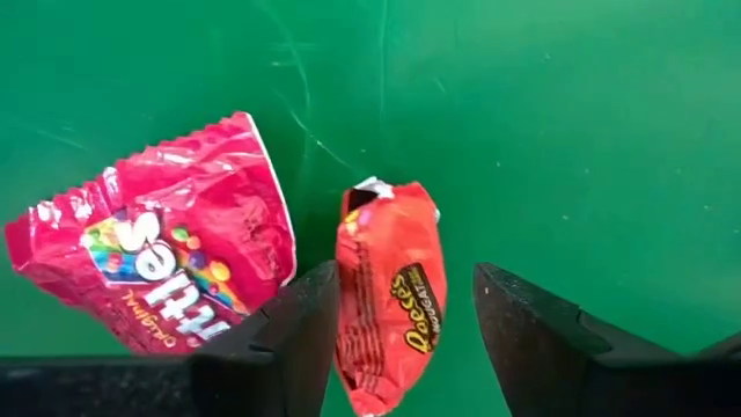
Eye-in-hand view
Scanning the image like a line of English text, which would you come to first, the red candy pack at <158, 247> or the orange candy pack at <389, 253>?
Options: the orange candy pack | the red candy pack
the red candy pack
Were the red candy pack at <158, 247> swapped with the orange candy pack at <389, 253>, would the red candy pack at <158, 247> move toward the left side of the frame?
Options: no | yes
no
